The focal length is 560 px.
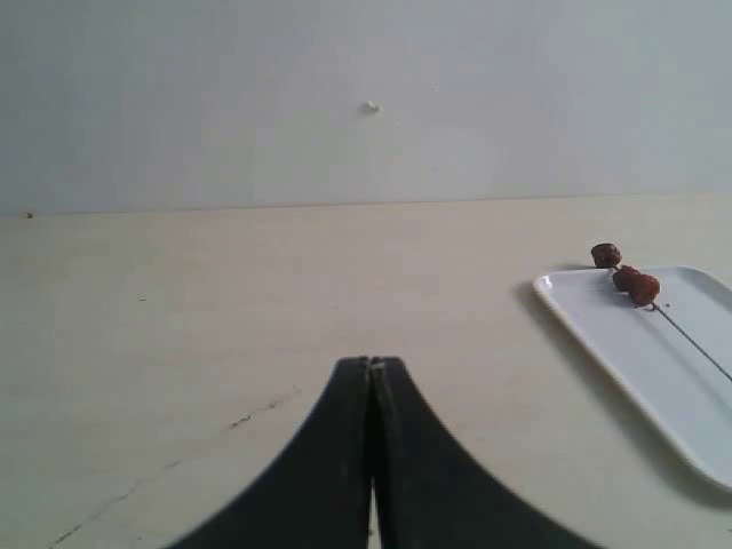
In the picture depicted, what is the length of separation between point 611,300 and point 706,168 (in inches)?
15.78

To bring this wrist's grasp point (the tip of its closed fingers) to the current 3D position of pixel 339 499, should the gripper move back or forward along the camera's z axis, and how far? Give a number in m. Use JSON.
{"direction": "back", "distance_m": 0.052}

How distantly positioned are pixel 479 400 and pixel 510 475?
65 millimetres

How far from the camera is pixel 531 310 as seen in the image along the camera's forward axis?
51.6cm

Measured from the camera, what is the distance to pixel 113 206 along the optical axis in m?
0.665

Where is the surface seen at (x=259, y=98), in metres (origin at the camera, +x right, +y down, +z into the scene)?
(-0.119, -0.169, 0.635)

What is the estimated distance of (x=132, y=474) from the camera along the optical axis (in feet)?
1.125

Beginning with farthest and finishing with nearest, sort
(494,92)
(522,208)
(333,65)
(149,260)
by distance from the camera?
(522,208), (494,92), (333,65), (149,260)

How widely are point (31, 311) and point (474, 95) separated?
520 mm

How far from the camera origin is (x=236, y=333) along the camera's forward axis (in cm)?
47.0

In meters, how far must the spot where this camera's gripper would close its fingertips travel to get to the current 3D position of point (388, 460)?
0.039

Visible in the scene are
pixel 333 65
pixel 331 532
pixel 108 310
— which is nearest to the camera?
pixel 331 532

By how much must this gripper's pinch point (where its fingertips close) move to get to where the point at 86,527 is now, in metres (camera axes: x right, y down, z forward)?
(-0.154, 0.121, 0.191)

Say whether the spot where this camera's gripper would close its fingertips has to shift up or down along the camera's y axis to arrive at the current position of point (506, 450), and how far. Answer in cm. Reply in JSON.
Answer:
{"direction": "down", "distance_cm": 10.0}

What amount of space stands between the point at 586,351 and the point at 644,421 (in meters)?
0.078

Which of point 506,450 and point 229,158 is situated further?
point 229,158

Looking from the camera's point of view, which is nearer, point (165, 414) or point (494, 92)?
point (165, 414)

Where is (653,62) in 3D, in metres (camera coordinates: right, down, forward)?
(0.359, -0.232, 0.705)

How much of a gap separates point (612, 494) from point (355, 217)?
16.60 inches

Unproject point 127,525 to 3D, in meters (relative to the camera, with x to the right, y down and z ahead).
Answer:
(-0.130, 0.152, 0.313)

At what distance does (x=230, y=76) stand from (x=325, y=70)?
104mm

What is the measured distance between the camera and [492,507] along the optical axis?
0.067m

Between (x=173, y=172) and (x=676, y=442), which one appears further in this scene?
(x=173, y=172)

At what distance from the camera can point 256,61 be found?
61.4 centimetres

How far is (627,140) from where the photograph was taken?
2.474 feet

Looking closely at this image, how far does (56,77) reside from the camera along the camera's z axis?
22.91 inches

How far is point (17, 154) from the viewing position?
61.5cm
